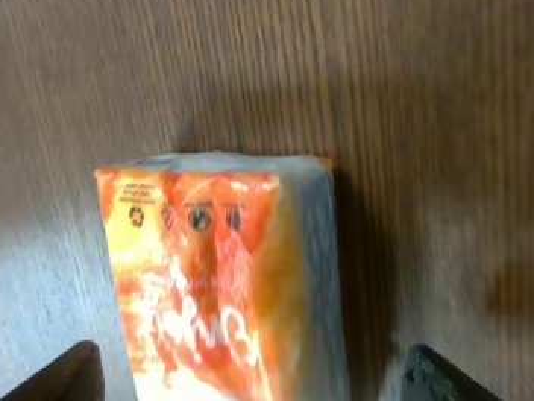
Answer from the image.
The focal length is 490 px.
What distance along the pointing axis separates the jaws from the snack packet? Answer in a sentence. The forward distance from the fingertips along the gripper's pointing direction to the snack packet is 1.0 centimeters.
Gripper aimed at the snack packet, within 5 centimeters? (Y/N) Y
